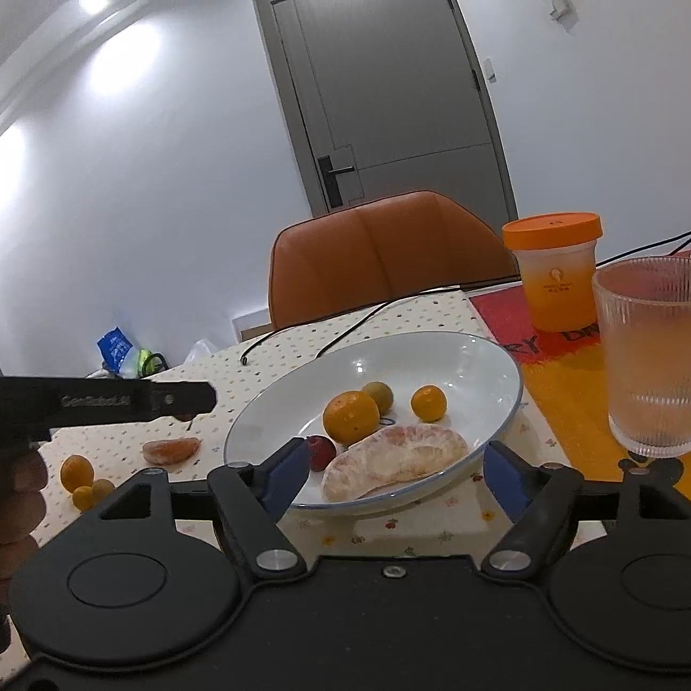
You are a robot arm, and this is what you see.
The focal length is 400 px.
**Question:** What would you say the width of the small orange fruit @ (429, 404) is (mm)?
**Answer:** around 25 mm

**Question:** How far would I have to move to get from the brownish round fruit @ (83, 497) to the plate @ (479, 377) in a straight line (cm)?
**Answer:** around 36.6 cm

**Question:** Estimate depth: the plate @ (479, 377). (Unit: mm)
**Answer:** around 284 mm

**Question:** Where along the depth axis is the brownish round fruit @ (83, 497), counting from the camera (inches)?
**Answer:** around 10.3 in

